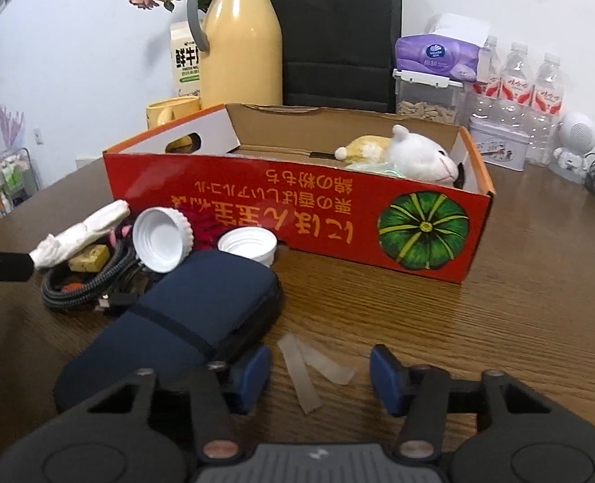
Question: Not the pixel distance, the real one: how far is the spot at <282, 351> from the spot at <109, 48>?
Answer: About 1133 millimetres.

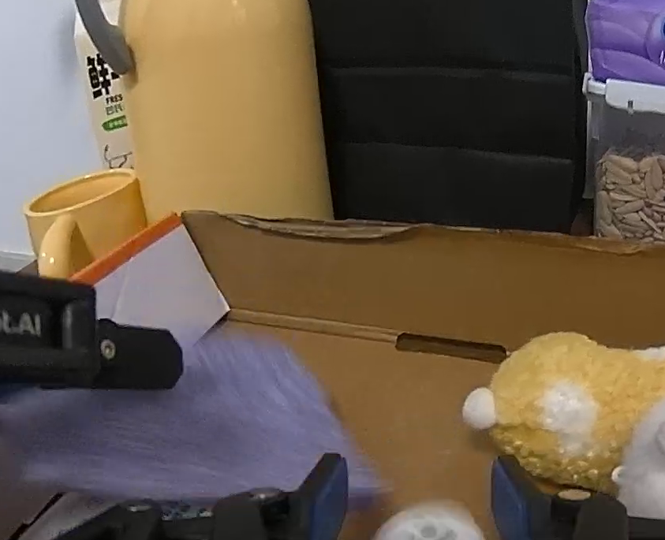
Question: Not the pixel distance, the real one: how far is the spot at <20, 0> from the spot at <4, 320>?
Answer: About 897 millimetres.

